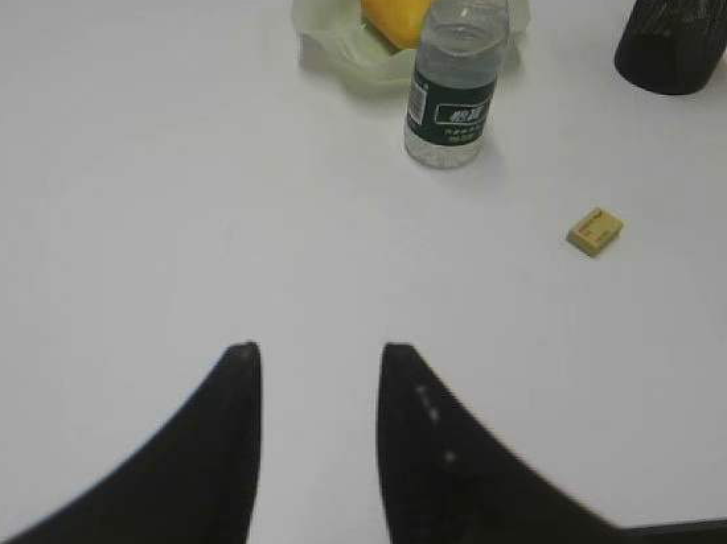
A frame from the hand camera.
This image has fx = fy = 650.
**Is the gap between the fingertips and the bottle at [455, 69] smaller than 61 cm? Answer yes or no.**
yes

